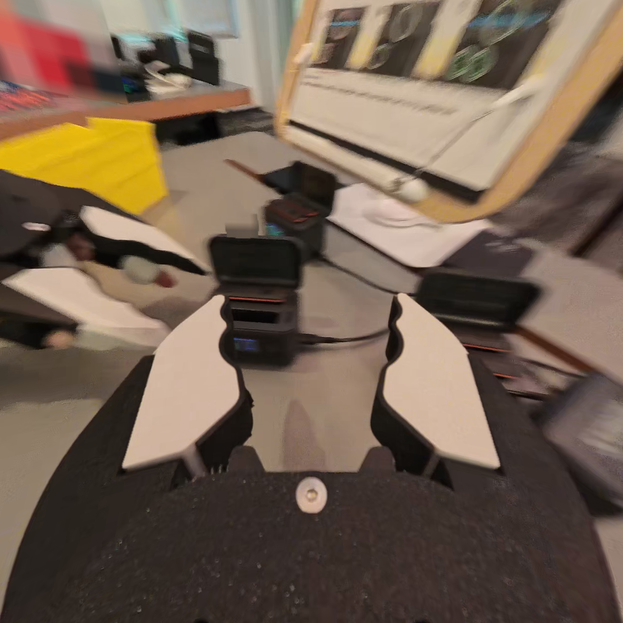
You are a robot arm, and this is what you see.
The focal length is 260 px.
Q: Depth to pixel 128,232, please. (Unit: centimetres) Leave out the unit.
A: 19.8
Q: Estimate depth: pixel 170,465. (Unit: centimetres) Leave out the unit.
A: 5.8
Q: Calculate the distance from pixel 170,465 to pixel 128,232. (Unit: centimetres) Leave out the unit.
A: 20.0
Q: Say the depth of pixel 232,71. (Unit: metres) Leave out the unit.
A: 3.388
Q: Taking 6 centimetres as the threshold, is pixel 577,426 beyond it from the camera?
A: Yes
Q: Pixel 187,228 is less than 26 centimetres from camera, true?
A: No
